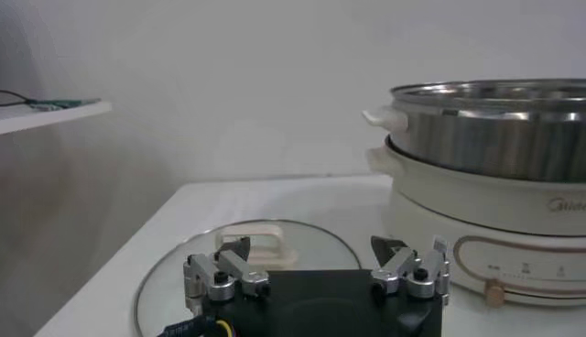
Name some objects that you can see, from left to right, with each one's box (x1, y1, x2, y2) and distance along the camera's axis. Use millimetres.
white shelf: [0, 102, 112, 135]; 399 mm
glass pot lid: [134, 220, 361, 337]; 373 mm
stainless steel steamer pot: [364, 79, 586, 182]; 256 mm
white electric cooker: [368, 141, 586, 307]; 288 mm

